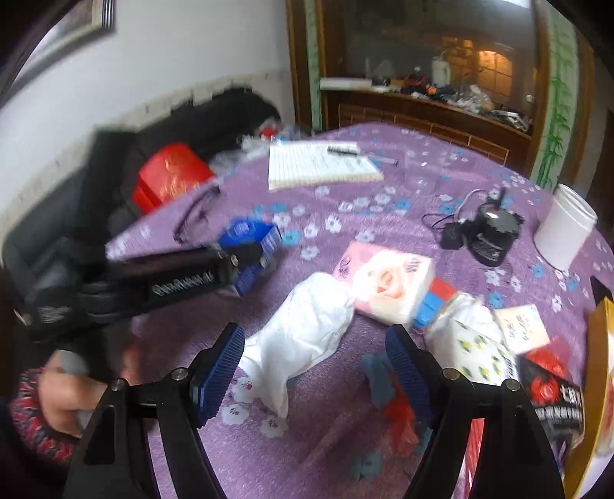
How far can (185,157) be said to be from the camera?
2.282ft

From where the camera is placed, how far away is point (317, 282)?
0.180 m

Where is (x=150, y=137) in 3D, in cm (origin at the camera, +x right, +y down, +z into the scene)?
(-78.9, -61.7, 82.1)

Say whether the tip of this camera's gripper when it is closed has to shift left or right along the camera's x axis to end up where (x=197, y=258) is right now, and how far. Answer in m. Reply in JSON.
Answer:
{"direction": "left", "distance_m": 0.061}

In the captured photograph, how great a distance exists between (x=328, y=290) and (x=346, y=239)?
10.4 cm

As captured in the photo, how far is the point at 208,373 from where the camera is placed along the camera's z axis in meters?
0.073

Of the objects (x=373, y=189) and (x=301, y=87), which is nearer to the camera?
(x=373, y=189)

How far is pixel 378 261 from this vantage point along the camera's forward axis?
0.177 m

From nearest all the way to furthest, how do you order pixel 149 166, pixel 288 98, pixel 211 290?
pixel 211 290, pixel 149 166, pixel 288 98

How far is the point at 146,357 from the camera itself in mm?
166

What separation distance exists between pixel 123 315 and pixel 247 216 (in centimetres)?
23.8

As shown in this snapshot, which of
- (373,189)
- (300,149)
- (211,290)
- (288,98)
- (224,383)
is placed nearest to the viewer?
(224,383)

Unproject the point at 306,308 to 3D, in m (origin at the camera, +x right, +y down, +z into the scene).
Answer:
(-0.005, 0.033, 0.174)

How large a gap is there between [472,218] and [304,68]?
1587 mm

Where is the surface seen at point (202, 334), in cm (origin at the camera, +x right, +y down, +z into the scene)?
(-9.6, 6.2, 18.4)

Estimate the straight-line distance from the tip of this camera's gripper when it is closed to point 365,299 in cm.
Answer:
5.4

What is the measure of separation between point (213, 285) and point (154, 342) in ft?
0.411

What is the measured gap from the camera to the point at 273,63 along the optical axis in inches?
49.09

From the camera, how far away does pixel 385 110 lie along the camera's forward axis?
1.003 m

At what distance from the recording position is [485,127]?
716 millimetres

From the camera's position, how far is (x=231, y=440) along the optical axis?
4.86 inches

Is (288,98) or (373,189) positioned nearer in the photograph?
(373,189)

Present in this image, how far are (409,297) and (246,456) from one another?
0.517ft

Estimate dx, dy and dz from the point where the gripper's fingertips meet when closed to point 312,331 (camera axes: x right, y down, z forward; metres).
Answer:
(-0.001, 0.011, 0.035)

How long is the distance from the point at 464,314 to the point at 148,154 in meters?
1.254

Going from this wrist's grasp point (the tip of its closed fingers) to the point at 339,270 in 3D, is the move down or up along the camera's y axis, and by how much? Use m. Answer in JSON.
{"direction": "up", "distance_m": 0.031}

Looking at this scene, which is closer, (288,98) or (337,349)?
(337,349)
